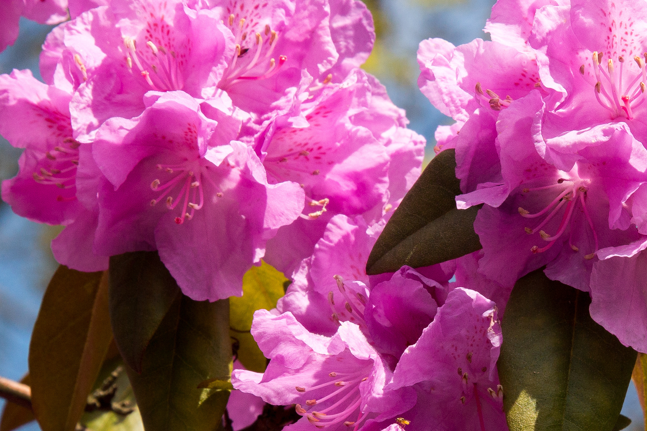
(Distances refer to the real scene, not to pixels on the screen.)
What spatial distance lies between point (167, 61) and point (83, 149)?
0.08m

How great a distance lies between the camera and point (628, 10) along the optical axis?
0.68 metres

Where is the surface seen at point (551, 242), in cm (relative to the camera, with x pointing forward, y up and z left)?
(67, -2, -13)

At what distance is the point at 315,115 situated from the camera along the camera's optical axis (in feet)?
2.58

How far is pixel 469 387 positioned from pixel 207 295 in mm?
180

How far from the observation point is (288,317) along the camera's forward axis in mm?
710

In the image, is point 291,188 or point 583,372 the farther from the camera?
point 291,188

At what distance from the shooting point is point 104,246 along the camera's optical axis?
30.1 inches

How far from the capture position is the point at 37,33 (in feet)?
16.2

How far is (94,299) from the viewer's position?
0.86m

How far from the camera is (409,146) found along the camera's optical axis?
2.64 feet

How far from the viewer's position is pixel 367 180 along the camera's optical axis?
30.6 inches

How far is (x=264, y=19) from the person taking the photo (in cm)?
81

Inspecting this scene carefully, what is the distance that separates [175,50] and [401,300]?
23cm

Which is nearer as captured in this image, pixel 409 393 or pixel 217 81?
pixel 409 393

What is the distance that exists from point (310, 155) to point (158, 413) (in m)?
0.19

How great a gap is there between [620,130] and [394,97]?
4104mm

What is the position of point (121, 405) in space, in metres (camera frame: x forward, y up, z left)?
(0.95, -0.15, 0.16)

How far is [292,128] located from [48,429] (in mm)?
282

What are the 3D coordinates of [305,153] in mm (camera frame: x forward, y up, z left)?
(785, 41, 12)

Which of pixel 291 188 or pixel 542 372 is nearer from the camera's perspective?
pixel 542 372
